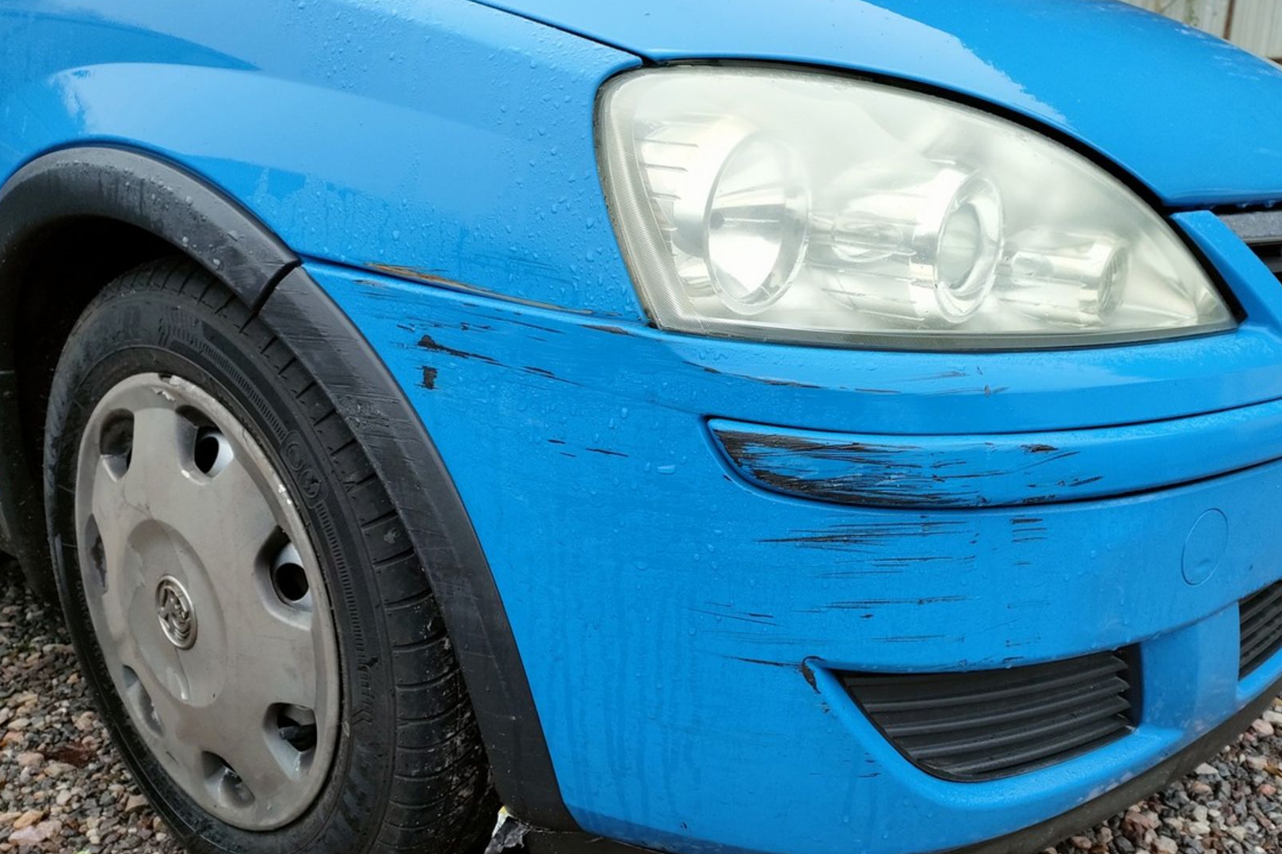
The distance between the lens and the wheel arch near 312,333 is 1154 millimetres.
Of the tyre and the car front bumper, the one nearer the lens is the car front bumper.
